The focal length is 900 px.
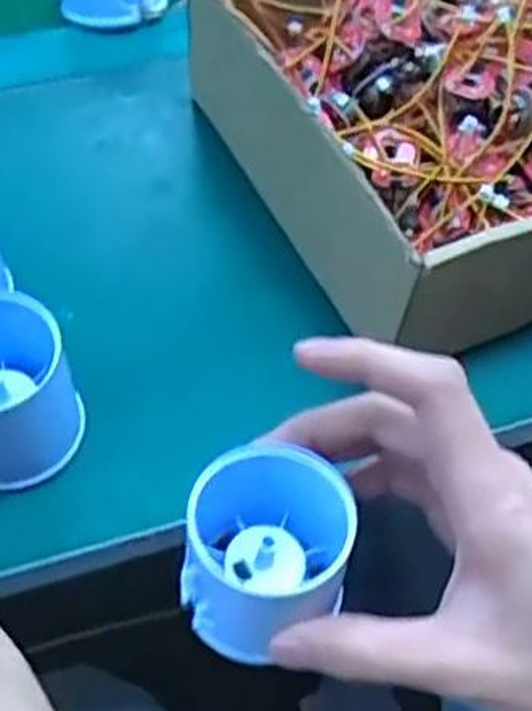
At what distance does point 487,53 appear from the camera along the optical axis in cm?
38.4

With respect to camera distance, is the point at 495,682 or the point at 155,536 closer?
the point at 495,682

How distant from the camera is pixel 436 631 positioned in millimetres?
258

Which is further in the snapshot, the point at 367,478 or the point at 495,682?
the point at 367,478

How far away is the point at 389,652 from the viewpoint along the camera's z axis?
0.849 ft

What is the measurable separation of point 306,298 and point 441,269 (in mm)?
86

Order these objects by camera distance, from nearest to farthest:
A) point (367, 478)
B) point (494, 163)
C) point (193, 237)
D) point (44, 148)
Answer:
point (367, 478) < point (494, 163) < point (193, 237) < point (44, 148)

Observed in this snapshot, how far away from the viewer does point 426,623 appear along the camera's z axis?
26.0cm

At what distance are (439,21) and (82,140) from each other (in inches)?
7.17

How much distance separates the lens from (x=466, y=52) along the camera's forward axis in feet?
1.261

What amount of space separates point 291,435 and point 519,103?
172 mm

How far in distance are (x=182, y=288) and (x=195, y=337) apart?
0.095 ft

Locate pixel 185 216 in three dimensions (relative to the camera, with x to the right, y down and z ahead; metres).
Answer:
(-0.037, -0.064, 0.426)

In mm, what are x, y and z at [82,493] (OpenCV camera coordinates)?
(-70, 52, 340)

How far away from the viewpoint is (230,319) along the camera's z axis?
390mm

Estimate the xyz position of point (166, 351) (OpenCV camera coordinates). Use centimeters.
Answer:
(-4.2, -0.1, 38.4)

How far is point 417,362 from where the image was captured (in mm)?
263

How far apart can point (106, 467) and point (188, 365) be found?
58mm

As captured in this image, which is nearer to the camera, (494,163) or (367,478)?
(367,478)

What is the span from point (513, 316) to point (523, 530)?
0.138m

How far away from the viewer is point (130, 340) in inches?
15.20

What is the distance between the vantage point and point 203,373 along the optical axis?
1.234 feet

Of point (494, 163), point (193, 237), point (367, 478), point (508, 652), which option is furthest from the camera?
point (193, 237)
